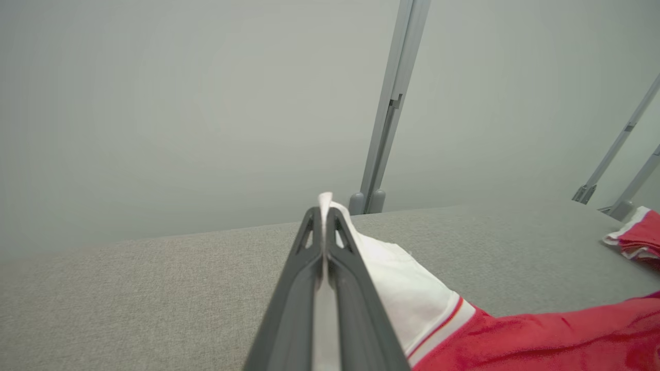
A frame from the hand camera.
Q1. Work out how far the point at (217, 137) is from the camera's viewpoint.
A1. 52.0 cm

Q2. Compute the norm of the vector from the point at (522, 132) to the point at (83, 347).
A2. 108.3 cm

Q3. how far past the point at (82, 289) is the point at (462, 30), depth-wise
A3. 34.1 cm

Q4. How far off is the point at (422, 238) from whoever took this picture?
A4. 37.2 cm

